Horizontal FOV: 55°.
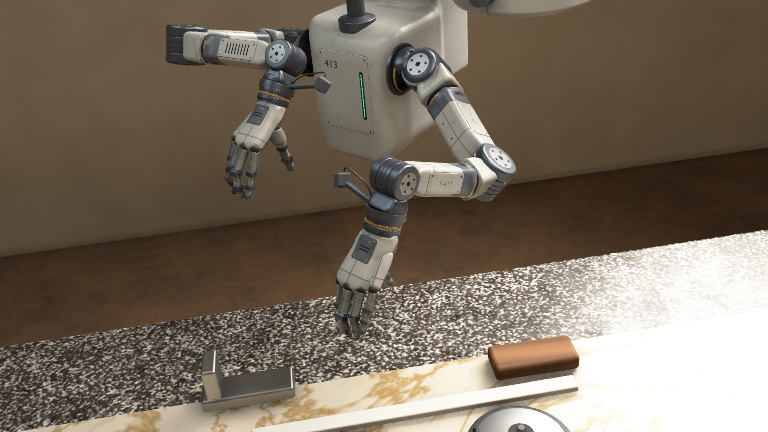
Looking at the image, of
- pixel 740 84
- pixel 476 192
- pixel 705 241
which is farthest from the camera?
pixel 740 84

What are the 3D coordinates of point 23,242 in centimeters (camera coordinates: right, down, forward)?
(-160.0, 11.8, 326.5)

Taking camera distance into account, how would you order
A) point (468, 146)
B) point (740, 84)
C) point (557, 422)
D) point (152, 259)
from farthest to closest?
point (740, 84)
point (152, 259)
point (468, 146)
point (557, 422)

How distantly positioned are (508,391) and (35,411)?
0.859 metres

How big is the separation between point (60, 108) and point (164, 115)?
0.406m

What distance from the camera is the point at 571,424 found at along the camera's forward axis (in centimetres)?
118.1

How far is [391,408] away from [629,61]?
8.264ft

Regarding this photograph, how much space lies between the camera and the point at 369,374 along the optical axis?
1.312 meters

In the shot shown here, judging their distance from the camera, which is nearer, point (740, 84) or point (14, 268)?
point (14, 268)

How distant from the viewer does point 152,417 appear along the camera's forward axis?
1262mm

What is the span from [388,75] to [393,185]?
441mm

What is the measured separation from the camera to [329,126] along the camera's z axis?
5.426 feet

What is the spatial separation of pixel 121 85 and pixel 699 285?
234.6 cm

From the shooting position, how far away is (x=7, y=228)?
126.72 inches

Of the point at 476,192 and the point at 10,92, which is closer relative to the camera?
the point at 476,192

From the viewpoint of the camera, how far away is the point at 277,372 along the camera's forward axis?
129.6 centimetres

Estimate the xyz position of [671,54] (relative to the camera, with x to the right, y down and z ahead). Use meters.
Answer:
(1.282, -0.720, 3.279)

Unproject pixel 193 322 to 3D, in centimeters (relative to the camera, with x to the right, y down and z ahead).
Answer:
(-39.8, 22.3, 153.9)

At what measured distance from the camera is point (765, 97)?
136.56 inches

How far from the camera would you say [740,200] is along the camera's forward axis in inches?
127.06

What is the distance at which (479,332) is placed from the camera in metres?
1.446

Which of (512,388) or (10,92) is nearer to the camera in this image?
(512,388)

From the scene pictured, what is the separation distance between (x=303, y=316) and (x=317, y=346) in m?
0.102
